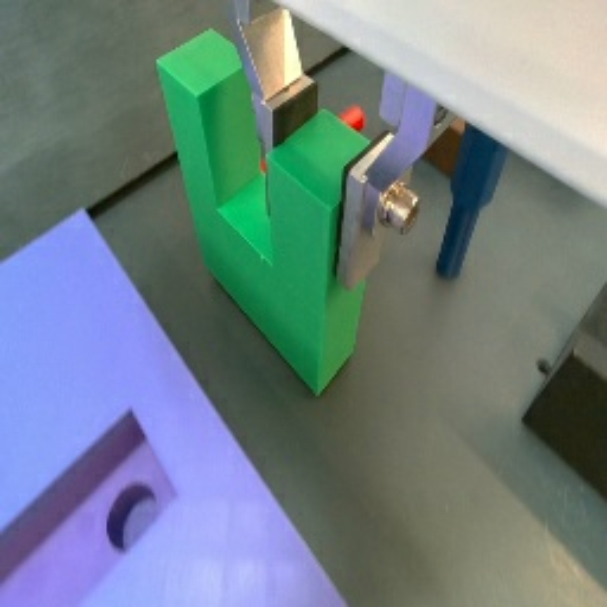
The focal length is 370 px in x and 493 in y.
Question: From the camera, how far is the surface at (124,558) (meters)? Round it. Use a full sentence.
Answer: Looking through the camera, the surface at (124,558) is about 0.12 m away.

Question: Would you say the surface at (72,515) is behind the surface at (494,58), depth-wise, from the camera's view? (Y/N)
Answer: Y

Question: How much distance separates the camera from the surface at (425,579) (meters)? Round it. Use a full sentence.
Answer: The photo places the surface at (425,579) at a depth of 0.16 m.

Question: What's the depth to the surface at (546,435) (meters)? Round it. Use a full sentence.
Answer: Relative to the camera, the surface at (546,435) sits at a depth of 0.18 m.

Question: how far away is the surface at (482,349) from the camera in this shot
Answer in meters. Round it. Use a full sentence.
Answer: The range from the camera to the surface at (482,349) is 0.21 m.

Question: Measure the surface at (482,349) to the surface at (425,579), straight line. Answer in meters. Round it. Use a full sentence.
Answer: The distance separating the surface at (482,349) and the surface at (425,579) is roughly 0.10 m.

Question: distance the surface at (468,36) and the surface at (72,515)
Answer in meters. Round it. Use a full sentence.
Answer: The distance from the surface at (468,36) to the surface at (72,515) is 0.17 m.

